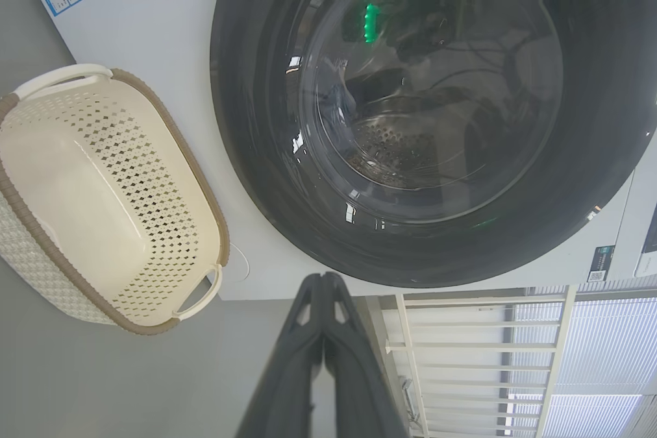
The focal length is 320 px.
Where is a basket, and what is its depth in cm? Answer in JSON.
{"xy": [84, 193], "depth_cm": 41.1}
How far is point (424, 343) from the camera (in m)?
1.763
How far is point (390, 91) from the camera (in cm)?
36.3
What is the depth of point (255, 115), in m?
0.348
